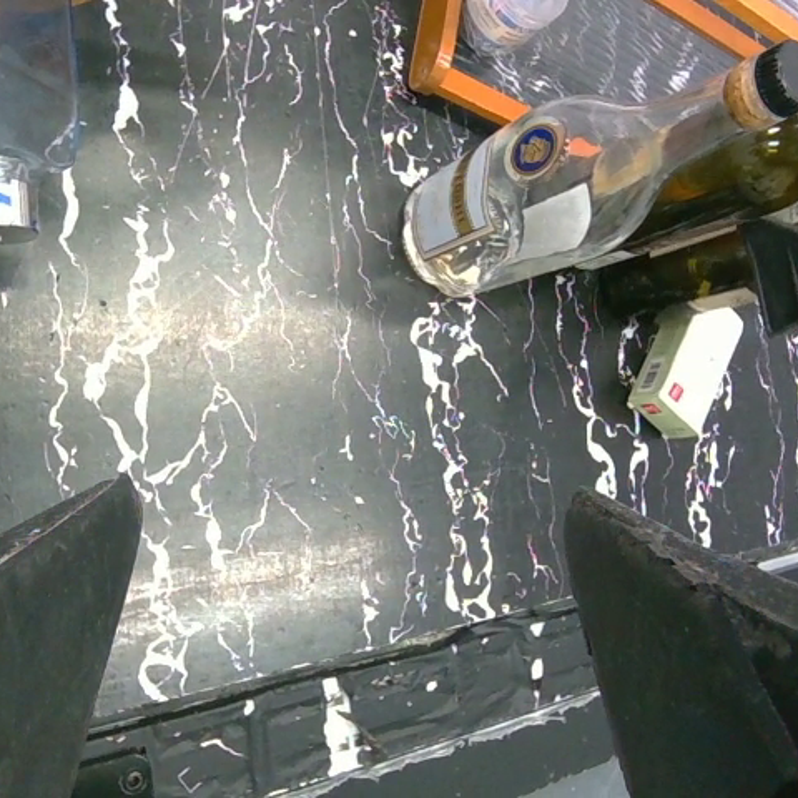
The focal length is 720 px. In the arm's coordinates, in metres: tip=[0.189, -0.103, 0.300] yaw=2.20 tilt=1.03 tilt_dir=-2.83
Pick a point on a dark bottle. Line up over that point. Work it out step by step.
Dark bottle: at (745, 182)
Where the gripper would land: (119, 469)
Gap right in the picture: about 0.290 m
Gap up in the picture: about 0.155 m
Picture right, in the arm's axes = (cos(yaw), sin(yaw)) = (cos(2.20), sin(2.20)) = (-0.589, 0.808)
Picture up, in the arm's axes = (-sin(yaw), cos(yaw)) = (-0.808, -0.589)
Move = gap right * picture right + gap up * picture up = 0.290 * (-0.589, 0.808) + 0.155 * (-0.808, -0.589) = (-0.296, 0.143) m
Target = tip + move = (0.189, -0.103) + (-0.296, 0.143) = (-0.107, 0.040) m
Distance to move = sqrt((-0.296)^2 + 0.143^2) = 0.329 m
Already lined up (within 0.02 m)? 0.329 >= 0.02, so no
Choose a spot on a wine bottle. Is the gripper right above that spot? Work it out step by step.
Wine bottle: at (539, 200)
Where the gripper would land: (119, 469)
Gap right in the picture: about 0.187 m
Gap up in the picture: about 0.142 m
Picture right, in the arm's axes = (cos(yaw), sin(yaw)) = (cos(2.20), sin(2.20)) = (-0.589, 0.808)
Picture up, in the arm's axes = (-sin(yaw), cos(yaw)) = (-0.808, -0.589)
Move = gap right * picture right + gap up * picture up = 0.187 * (-0.589, 0.808) + 0.142 * (-0.808, -0.589) = (-0.225, 0.067) m
Target = tip + move = (0.189, -0.103) + (-0.225, 0.067) = (-0.036, -0.036) m
Distance to move = sqrt((-0.225)^2 + 0.067^2) = 0.235 m
Lined up (within 0.02 m)? 0.235 >= 0.02, so no
